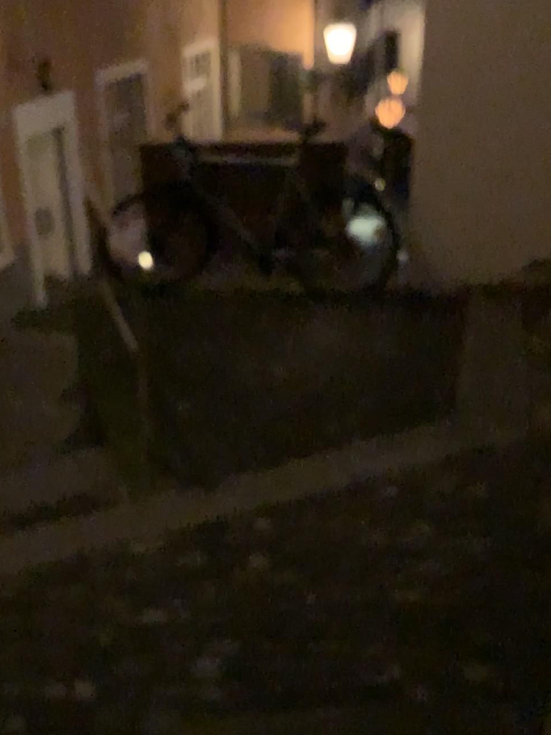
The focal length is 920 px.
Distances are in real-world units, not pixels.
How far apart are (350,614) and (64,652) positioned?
825 mm

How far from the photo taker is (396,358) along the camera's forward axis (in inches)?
191

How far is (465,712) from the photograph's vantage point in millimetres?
2146

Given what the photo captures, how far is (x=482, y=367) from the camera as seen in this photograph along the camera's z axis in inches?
177

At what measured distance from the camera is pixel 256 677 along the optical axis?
7.75 ft

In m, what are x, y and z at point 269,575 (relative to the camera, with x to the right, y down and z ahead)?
(-0.02, 0.67, 2.91)

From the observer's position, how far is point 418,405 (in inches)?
165

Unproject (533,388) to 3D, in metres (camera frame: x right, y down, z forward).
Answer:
(1.19, 0.10, 4.22)

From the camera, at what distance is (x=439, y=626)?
8.58ft

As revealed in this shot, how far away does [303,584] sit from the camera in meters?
2.85

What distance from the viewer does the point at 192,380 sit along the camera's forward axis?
4.70m

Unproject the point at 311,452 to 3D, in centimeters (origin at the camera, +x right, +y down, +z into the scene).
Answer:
(15, 36, 382)

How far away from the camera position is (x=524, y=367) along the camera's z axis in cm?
447
